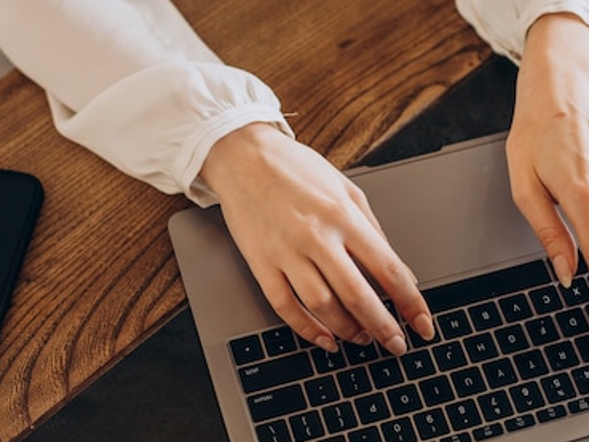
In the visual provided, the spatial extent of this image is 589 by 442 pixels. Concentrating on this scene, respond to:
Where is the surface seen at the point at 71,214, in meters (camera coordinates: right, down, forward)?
(-0.16, 0.00, 0.73)

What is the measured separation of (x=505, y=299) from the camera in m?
0.67

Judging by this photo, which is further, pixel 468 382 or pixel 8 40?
pixel 8 40

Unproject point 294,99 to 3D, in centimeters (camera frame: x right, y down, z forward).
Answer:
(0, -9, 76)

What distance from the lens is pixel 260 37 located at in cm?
79

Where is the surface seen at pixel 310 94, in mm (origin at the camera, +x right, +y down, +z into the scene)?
(13, -98, 763)

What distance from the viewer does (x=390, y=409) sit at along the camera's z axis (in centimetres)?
64

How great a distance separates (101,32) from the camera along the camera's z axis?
2.47ft

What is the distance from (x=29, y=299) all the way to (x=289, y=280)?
187 millimetres

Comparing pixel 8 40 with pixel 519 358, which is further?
pixel 8 40

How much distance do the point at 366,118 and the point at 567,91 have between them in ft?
0.50

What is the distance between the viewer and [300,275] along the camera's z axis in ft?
2.16

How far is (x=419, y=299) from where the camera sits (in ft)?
2.12

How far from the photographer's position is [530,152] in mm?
698

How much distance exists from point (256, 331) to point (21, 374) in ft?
0.53

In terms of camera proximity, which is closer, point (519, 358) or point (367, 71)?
point (519, 358)

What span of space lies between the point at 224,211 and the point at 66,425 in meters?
0.18

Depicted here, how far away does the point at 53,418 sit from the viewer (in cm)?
67

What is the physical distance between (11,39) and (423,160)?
33 cm

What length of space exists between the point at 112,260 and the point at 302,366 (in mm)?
163

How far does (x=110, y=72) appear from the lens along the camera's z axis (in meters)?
0.74
